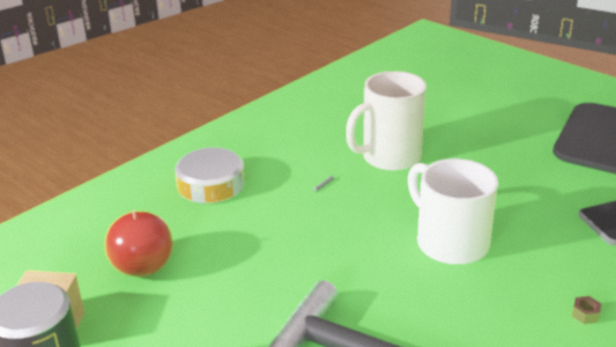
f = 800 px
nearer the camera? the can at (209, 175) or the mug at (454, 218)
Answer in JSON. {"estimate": "mug"}
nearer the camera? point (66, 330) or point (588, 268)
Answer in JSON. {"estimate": "point (66, 330)"}
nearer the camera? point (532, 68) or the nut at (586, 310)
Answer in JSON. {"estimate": "nut at (586, 310)"}
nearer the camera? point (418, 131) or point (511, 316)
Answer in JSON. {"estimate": "point (511, 316)"}
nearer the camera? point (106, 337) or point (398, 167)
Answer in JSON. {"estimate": "point (106, 337)"}
